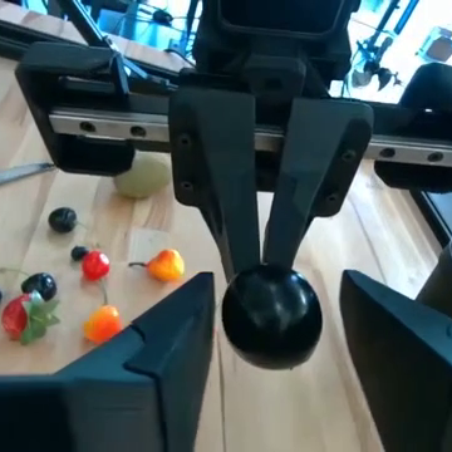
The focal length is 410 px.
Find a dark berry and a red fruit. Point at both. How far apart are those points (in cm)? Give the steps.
Dark berry: at (39, 283), depth ≈ 32.2 cm
Red fruit: at (14, 314), depth ≈ 29.4 cm
Difference in the image plane ≈ 1.9 cm
Depth difference = 32.2 − 29.4 = 2.8 cm
Distance = √(difference in the image plane² + depth difference²) = √(1.9² + 2.8²) = 3.4 cm
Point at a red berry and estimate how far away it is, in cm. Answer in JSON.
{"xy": [94, 261], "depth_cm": 35.7}
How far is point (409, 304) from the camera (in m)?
0.083
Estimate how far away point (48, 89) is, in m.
0.153
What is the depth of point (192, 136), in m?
0.144
